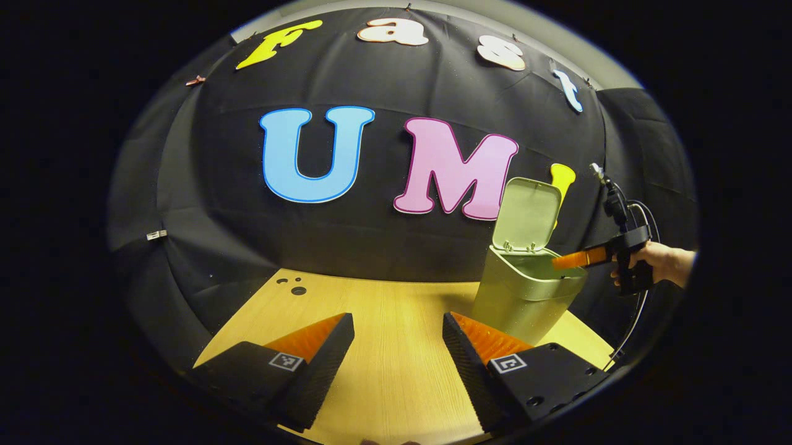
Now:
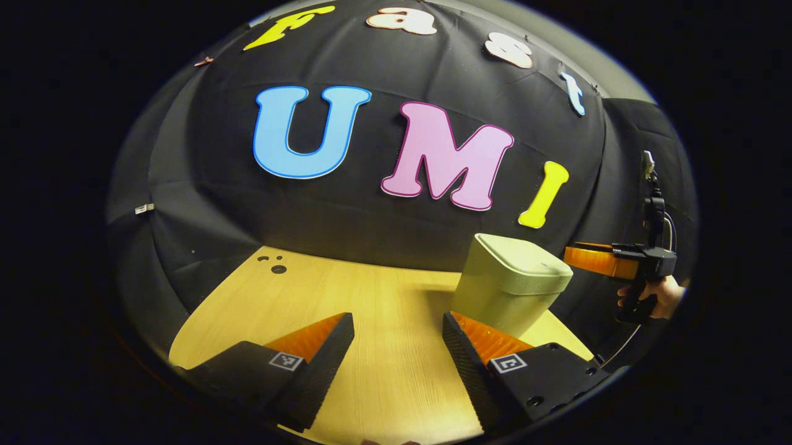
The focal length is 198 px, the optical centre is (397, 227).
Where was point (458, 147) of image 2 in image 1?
[465, 160]
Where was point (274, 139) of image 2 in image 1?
[283, 164]
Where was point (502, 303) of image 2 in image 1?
[520, 310]
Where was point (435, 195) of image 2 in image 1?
[448, 209]
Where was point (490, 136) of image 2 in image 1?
[495, 145]
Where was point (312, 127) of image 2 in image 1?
[320, 150]
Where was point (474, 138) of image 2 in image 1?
[479, 149]
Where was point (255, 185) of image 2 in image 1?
[269, 210]
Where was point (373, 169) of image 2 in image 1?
[383, 187]
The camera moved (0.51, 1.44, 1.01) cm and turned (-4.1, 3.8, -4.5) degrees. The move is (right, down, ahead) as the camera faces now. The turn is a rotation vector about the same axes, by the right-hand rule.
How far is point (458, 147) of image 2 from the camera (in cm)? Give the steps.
Match in image 1: (465, 160)
Lens distortion: too large to triangulate
Depth by eye: about 46.3 cm
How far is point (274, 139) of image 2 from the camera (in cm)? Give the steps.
Match in image 1: (283, 164)
Lens distortion: too large to triangulate
Depth by eye: about 38.0 cm
